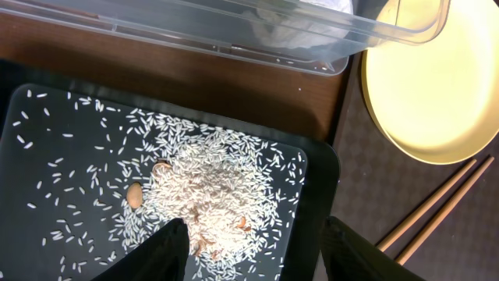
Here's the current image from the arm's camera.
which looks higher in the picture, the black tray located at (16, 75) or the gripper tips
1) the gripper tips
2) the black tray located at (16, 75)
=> 2)
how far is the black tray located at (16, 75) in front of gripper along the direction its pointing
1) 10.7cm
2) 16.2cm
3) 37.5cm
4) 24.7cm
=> 1)
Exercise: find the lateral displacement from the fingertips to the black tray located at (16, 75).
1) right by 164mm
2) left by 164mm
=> 2)
